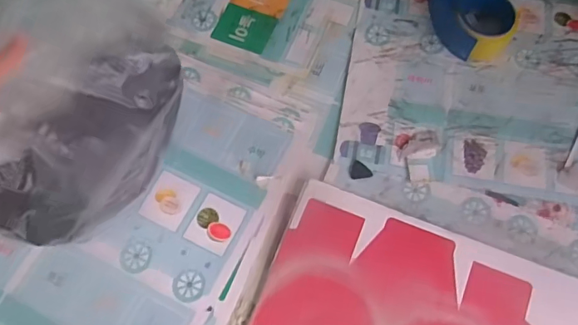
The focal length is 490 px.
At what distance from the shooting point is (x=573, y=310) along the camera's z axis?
1.922ft

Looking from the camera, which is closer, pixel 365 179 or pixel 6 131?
pixel 6 131

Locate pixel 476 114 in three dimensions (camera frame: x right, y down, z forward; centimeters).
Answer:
(27.8, -7.2, 70.3)

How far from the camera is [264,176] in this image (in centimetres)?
66.3

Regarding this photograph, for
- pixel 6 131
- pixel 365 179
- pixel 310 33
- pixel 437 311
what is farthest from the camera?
pixel 310 33

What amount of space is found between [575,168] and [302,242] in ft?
1.32

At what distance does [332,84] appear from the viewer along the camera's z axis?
0.72 meters

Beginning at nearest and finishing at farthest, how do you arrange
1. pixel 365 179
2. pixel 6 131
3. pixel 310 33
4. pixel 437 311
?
pixel 6 131 < pixel 437 311 < pixel 365 179 < pixel 310 33

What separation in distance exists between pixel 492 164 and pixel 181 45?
1.624 feet

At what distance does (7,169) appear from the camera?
0.61 metres

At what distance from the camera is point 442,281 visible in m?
0.60

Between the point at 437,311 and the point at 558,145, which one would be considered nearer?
the point at 437,311

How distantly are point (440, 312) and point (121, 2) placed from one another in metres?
0.55

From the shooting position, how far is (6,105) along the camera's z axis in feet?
1.74

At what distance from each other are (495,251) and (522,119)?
211 millimetres

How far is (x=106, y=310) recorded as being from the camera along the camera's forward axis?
24.45 inches

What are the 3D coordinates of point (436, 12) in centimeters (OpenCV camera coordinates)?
(23.3, -23.8, 75.1)

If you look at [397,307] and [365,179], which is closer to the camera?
[397,307]

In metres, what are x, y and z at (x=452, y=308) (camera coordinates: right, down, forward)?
(0.202, 0.181, 0.593)

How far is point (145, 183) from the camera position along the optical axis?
66.3cm

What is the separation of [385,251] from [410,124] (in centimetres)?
19.3

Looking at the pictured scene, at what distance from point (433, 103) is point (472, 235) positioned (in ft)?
0.66

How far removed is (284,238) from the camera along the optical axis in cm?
63.6
